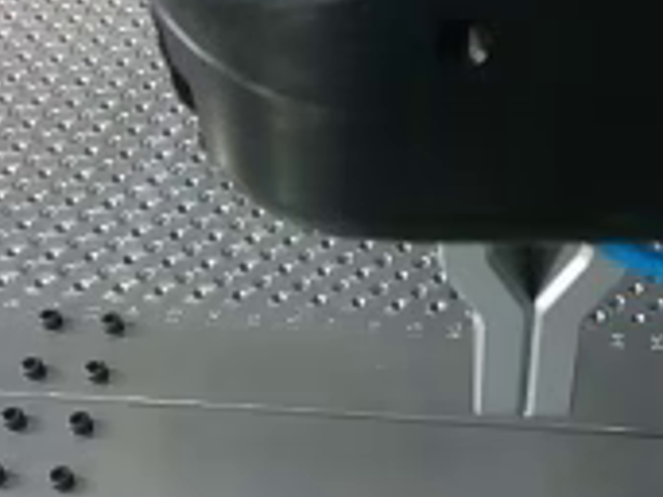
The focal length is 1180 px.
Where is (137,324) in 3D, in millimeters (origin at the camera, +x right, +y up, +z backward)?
(-94, -37, -586)

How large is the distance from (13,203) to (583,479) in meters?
0.34

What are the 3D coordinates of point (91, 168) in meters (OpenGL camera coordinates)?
(-0.131, 0.043, -0.667)

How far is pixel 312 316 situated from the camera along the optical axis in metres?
0.58

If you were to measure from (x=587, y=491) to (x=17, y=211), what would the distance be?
33.6 cm

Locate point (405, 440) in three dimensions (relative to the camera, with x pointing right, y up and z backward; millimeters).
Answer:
(33, -87, -529)

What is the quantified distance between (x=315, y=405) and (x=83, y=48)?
1.025 feet

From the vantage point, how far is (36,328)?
1.928 ft

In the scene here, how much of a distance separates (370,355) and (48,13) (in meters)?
0.34

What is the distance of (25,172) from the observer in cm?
66.8

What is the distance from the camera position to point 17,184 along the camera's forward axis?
66.2cm

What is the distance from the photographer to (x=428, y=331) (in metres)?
0.57

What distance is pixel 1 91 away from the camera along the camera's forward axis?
0.72 metres

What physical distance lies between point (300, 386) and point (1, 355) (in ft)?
0.47

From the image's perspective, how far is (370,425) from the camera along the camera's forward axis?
1.758 feet

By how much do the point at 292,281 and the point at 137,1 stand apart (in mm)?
265

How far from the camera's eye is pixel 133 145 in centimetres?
68.0

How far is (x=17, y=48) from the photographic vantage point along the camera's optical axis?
748mm
